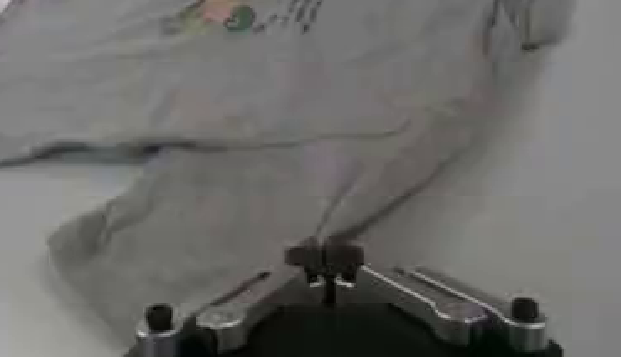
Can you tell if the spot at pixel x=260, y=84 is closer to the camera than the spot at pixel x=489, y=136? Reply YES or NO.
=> NO.
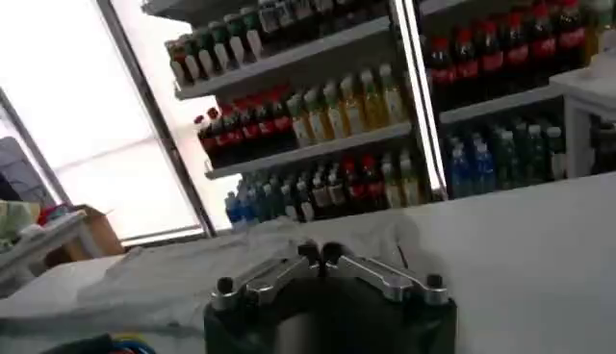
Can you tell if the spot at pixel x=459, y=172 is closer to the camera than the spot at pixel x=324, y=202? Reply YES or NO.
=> YES.
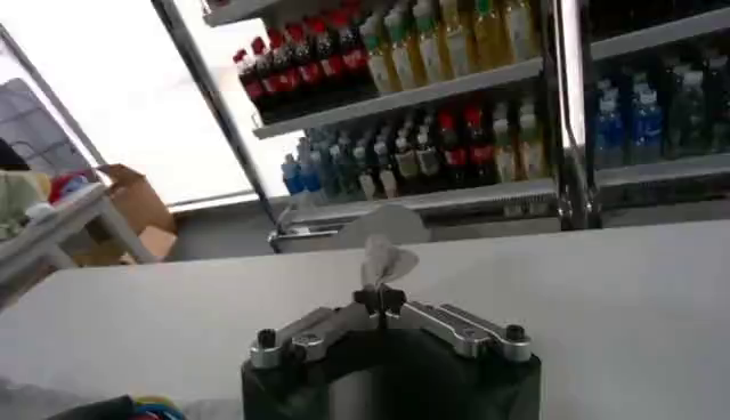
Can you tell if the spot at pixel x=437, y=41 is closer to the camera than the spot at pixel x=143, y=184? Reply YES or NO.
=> YES.
